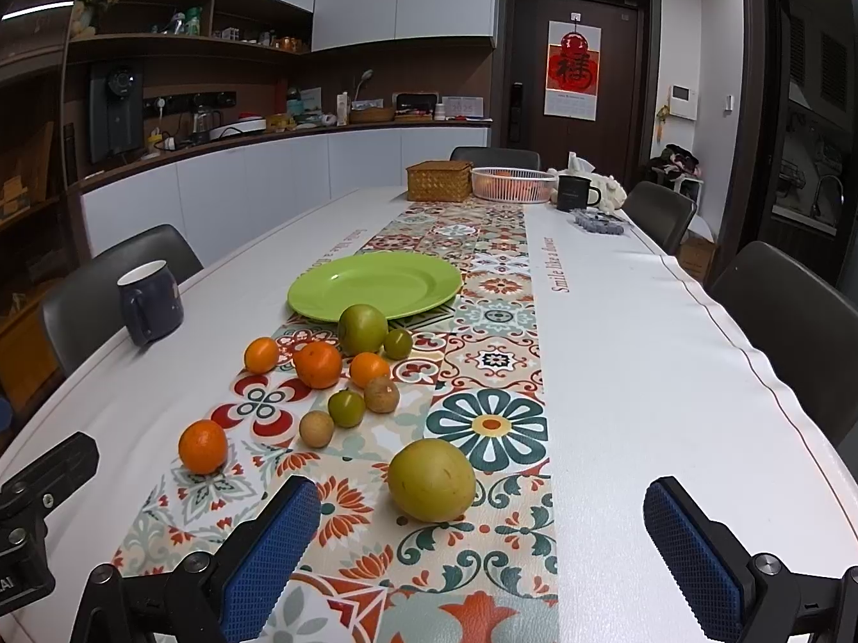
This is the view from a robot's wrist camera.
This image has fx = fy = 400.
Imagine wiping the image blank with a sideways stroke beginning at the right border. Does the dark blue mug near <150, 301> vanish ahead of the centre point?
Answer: no
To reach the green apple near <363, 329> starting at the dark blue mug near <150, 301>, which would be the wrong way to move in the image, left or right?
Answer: left
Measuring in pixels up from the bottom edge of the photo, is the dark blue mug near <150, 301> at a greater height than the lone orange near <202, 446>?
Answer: yes
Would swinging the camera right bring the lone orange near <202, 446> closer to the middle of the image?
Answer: no
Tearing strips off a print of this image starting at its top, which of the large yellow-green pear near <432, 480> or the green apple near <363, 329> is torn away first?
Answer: the green apple
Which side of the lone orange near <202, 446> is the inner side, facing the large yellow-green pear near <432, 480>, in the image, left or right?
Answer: right
